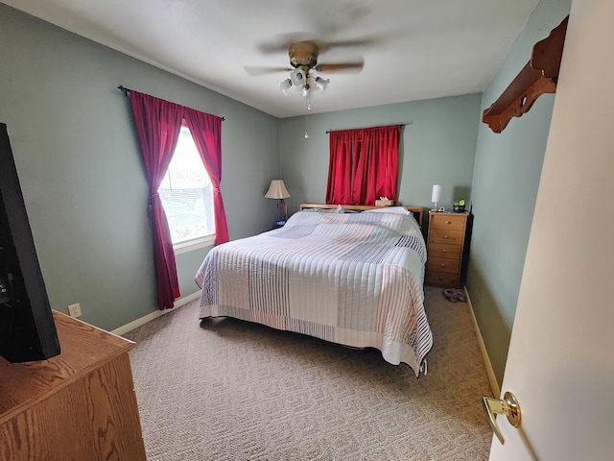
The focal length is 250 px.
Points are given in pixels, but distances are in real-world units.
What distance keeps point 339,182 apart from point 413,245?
1794 mm

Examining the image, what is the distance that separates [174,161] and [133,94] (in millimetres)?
704

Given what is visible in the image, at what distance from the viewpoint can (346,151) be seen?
12.6ft

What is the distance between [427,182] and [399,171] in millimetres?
409

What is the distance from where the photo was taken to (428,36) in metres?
1.90

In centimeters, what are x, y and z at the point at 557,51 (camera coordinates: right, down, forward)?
(52, -37, 53)

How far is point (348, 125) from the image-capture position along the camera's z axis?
3824 millimetres

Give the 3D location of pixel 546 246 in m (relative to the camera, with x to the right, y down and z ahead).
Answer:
(0.47, 0.03, 0.50)

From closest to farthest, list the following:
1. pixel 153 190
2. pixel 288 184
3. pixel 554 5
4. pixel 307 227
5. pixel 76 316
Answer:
pixel 554 5 → pixel 76 316 → pixel 153 190 → pixel 307 227 → pixel 288 184

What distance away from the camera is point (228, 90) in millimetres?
3031

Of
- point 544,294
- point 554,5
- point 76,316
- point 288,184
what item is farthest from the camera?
point 288,184

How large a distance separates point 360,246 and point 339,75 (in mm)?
1752

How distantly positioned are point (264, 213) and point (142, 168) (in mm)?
1994

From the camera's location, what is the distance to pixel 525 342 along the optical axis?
55cm

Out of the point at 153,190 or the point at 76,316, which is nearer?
the point at 76,316

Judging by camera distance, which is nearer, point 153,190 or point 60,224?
point 60,224

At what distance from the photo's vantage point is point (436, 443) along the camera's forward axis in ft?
4.22

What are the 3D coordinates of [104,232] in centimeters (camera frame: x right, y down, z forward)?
(-170, 2, 211)

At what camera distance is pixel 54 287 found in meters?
1.84

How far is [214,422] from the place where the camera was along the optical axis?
142 cm

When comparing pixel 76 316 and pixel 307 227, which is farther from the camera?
pixel 307 227

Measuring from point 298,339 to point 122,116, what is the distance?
96.0 inches

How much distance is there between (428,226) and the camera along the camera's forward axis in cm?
334
